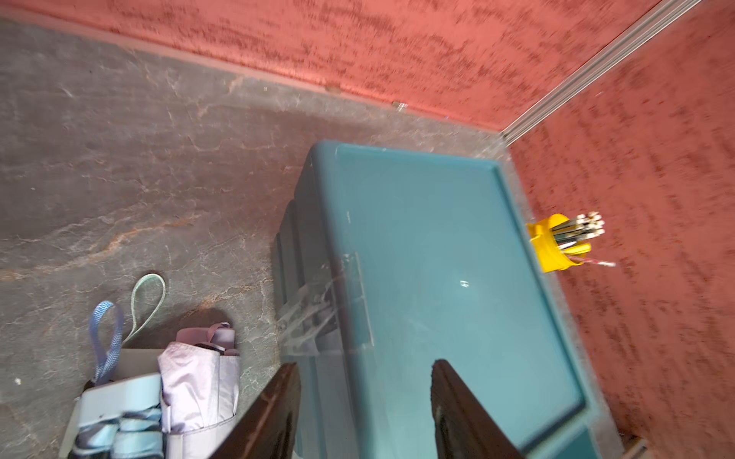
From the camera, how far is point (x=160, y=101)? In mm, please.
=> 355 mm.
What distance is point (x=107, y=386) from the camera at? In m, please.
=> 0.197 m.
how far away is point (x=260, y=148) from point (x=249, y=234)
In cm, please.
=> 13.2 cm.
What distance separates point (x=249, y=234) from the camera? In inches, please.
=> 13.6 in.
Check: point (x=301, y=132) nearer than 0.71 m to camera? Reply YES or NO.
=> YES.
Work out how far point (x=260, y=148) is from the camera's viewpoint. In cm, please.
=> 39.5 cm.
